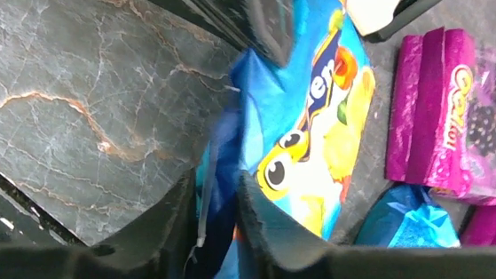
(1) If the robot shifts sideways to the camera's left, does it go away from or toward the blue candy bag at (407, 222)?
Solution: away from
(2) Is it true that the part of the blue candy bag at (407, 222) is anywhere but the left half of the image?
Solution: yes
